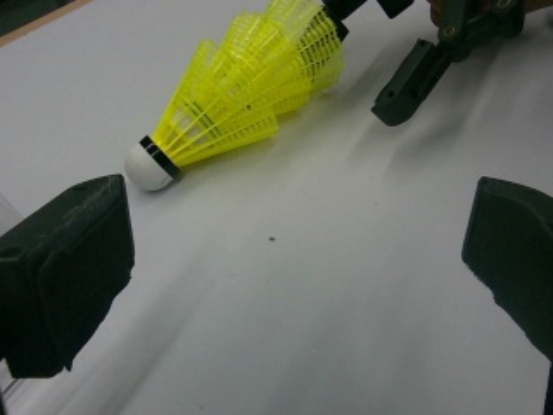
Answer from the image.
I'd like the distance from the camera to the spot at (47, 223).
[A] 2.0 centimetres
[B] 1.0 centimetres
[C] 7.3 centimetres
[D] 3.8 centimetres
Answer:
[C] 7.3 centimetres
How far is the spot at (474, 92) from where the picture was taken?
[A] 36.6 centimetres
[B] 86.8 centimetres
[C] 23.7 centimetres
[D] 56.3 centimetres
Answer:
[C] 23.7 centimetres
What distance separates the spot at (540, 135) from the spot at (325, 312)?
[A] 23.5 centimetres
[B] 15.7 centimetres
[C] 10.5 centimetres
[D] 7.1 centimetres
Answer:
[B] 15.7 centimetres
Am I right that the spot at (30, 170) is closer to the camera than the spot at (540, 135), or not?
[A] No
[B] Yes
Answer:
[A] No
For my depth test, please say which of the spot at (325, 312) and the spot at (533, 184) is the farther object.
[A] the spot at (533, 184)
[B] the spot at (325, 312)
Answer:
[A] the spot at (533, 184)
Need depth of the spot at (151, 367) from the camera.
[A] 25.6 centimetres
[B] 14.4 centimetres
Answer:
[B] 14.4 centimetres
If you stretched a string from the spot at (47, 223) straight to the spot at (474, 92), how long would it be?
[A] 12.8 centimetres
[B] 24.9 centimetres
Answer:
[B] 24.9 centimetres
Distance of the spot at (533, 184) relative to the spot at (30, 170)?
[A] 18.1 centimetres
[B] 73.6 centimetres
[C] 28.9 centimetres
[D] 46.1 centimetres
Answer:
[C] 28.9 centimetres
